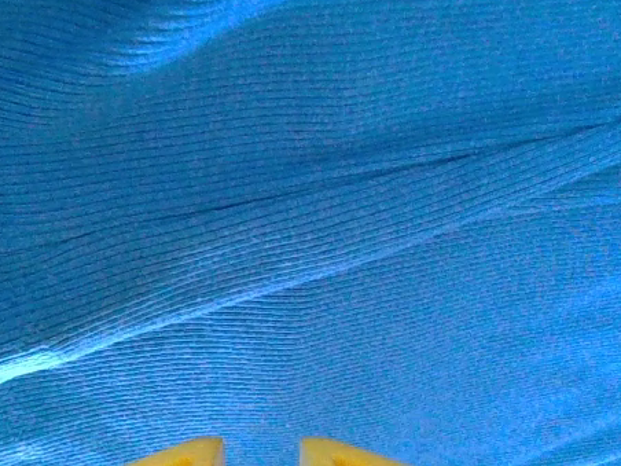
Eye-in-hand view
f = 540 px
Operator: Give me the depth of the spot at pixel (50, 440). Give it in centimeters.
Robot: 12.6 cm
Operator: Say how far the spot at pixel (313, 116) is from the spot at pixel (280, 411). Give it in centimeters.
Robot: 8.2 cm
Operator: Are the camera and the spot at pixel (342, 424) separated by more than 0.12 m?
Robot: yes
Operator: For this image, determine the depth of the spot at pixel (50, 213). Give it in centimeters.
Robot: 9.9 cm
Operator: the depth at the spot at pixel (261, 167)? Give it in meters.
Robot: 0.108 m
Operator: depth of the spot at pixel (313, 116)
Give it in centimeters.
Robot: 10.7 cm
